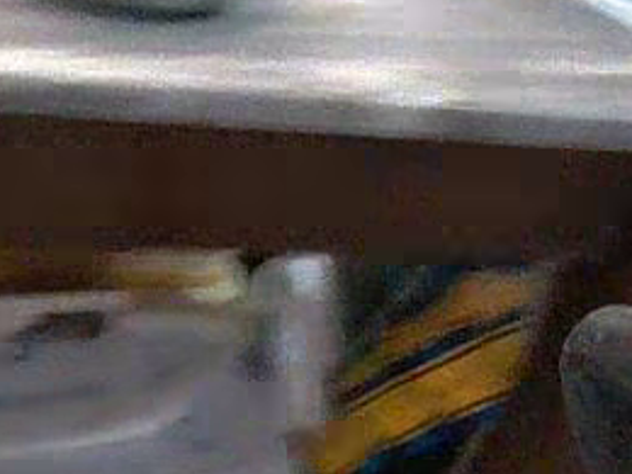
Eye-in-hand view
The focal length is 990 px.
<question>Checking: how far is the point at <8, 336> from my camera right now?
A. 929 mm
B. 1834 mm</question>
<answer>A.</answer>
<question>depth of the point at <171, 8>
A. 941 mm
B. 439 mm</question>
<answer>B.</answer>
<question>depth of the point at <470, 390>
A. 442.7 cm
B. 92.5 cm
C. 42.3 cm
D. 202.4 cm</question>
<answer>B.</answer>
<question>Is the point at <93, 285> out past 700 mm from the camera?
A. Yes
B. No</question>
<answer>A.</answer>
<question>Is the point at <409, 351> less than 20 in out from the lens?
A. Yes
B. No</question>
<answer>B.</answer>
